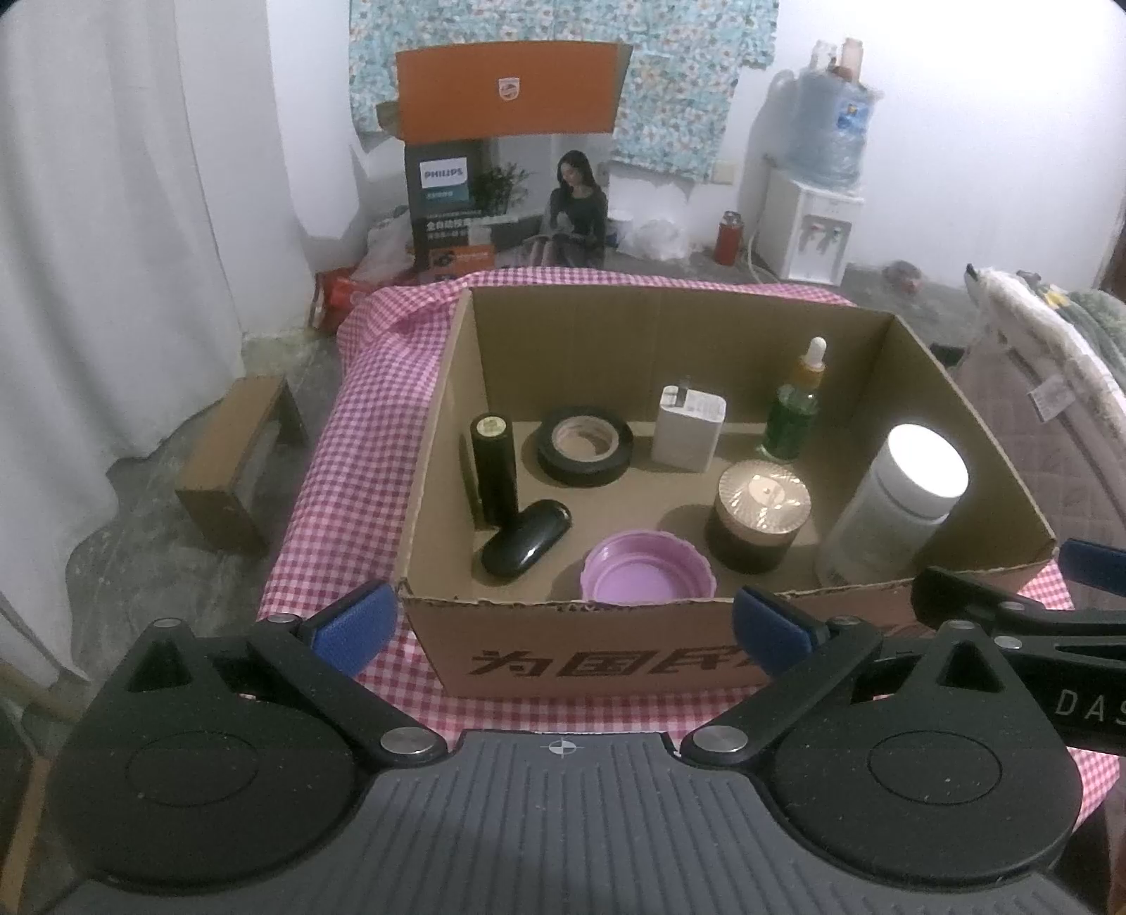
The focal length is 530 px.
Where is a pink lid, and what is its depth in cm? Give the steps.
Pixel: (646, 569)
Opposite edges: (581, 571), (709, 563)
Apparent size = √((709 − 581)² + (571 − 563)²) = 128 px
Real size ≈ 7.0 cm
Depth = focal length × real size ÷ apparent size = 530 × 7.0 ÷ 128 = 29.0 cm
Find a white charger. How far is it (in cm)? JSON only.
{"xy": [688, 426], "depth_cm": 33.3}
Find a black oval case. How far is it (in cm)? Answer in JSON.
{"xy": [525, 539], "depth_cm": 29.8}
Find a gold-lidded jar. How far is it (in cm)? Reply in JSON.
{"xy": [762, 514], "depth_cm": 27.9}
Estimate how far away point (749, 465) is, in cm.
30.1
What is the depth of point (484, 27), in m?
1.15
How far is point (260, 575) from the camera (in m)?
0.78
